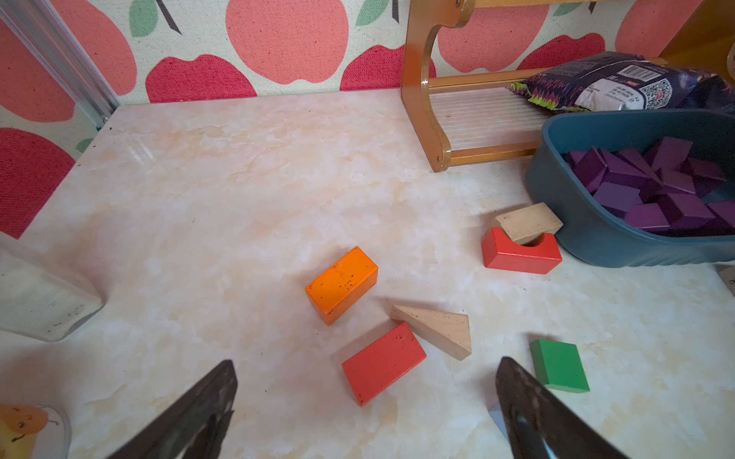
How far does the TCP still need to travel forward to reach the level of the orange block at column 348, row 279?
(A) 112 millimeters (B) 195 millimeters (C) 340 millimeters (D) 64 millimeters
A
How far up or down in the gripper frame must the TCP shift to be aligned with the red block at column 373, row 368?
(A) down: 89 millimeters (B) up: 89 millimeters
A
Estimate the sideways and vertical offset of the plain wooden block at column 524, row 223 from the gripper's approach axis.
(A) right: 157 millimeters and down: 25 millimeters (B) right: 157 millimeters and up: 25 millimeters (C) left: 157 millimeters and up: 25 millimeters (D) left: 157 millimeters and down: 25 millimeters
A
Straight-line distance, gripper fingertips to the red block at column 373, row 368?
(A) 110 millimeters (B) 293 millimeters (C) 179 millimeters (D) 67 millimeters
A
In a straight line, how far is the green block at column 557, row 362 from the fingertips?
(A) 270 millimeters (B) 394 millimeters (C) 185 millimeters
C
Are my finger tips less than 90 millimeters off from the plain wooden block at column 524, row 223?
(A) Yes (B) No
B
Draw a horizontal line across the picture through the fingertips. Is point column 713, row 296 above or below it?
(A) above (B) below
A
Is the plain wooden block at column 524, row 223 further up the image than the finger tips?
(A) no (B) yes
B
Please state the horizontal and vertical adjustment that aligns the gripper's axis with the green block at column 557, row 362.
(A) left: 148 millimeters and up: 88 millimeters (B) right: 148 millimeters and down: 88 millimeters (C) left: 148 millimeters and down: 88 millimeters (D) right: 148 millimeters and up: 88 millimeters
B
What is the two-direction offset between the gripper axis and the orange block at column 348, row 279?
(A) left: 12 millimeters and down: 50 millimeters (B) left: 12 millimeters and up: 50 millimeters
A
